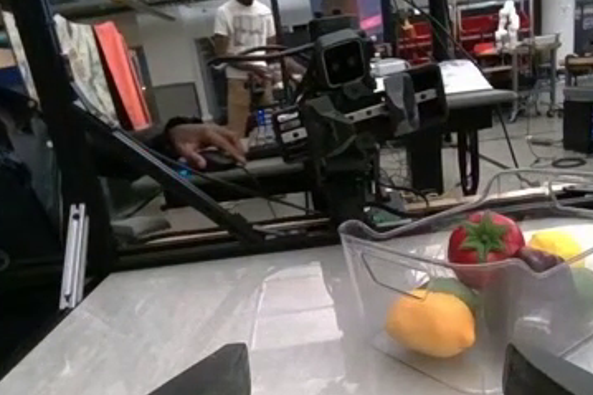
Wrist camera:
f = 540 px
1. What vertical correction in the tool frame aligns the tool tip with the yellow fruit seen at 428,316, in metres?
Down: 0.114 metres
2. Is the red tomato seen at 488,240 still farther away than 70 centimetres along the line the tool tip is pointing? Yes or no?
No
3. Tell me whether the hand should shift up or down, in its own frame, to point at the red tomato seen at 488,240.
Down
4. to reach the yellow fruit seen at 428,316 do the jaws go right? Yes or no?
Yes
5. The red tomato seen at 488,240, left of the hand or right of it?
Right
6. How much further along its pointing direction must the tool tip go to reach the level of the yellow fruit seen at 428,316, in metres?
Around 0.276 metres
